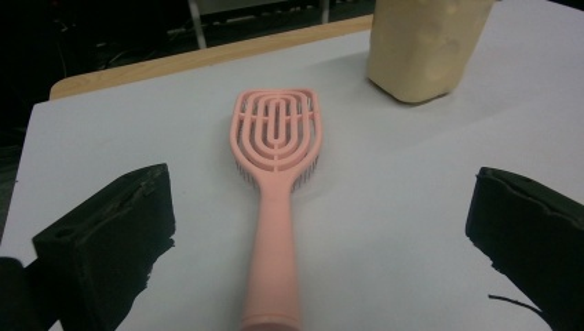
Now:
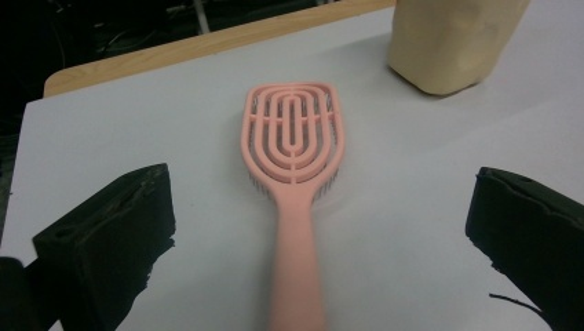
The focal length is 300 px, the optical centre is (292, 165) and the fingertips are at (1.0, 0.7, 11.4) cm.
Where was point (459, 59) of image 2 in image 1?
[427, 71]
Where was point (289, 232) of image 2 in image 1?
[269, 215]
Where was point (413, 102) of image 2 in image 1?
[390, 109]
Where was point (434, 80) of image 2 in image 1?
[407, 89]
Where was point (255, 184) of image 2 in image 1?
[242, 173]
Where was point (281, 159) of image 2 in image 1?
[266, 150]
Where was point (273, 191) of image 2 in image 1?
[257, 178]
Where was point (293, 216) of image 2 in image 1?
[274, 200]
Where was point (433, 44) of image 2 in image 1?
[403, 57]
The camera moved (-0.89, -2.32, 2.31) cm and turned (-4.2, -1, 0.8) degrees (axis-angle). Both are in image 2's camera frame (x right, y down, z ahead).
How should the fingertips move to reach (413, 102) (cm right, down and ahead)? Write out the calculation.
Same point in image 1: (390, 109)
Lens distortion: small
With the camera's turn undone = (390, 109) rotated by (4.2, 1, -0.8) degrees = (397, 84)
Parallax in y = 84 - 102 = -18 px
Pixels from centre = 84 - 165 = -81 px
Depth = (focal length * move down - pixels from centre * move ahead) / parallax = (300 * (-2.32) - (-81) * 2.31) / (-18) = (-696 - (-187.11)) / (-18) = -508.89 / (-18) = 28.3 cm
Right of the camera: about 11.6 cm
Down from the camera: about -6.0 cm
From the fingertips = (right, down, depth) - fingertips = (11.6, -6.0, 28.3) - (1.0, 0.7, 11.4) = (10.6, -6.7, 16.9) cm
Would the fingertips close on that exact spot? no
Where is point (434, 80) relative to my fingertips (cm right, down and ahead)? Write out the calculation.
Same point in image 1: (407, 89)
Lens distortion: small
With the camera's turn undone = (407, 89) rotated by (4.2, 1, -0.8) degrees = (414, 63)
Parallax in x = 414 - 434 = -20 px
Pixels from centre = 414 - 292 = 122 px
Depth = (focal length * move right - pixels from centre * move ahead) / parallax = (300 * (-0.89) - 122 * 2.31) / (-20) = (-267 - 281.82) / (-20) = -548.82 / (-20) = 27.4 cm
Right of the camera = (x - centre x) * depth / focal length = (434 - 292) * 27.4 / 300 = 13.0 cm
Down from the camera = (y - centre y) * depth / focal length = (80 - 165) * 27.4 / 300 = -7.8 cm
From the fingertips = (right, down, depth) - fingertips = (13.0, -7.8, 27.4) - (1.0, 0.7, 11.4) = (12.0, -8.5, 16.0) cm
Would the fingertips close on that exact spot? no
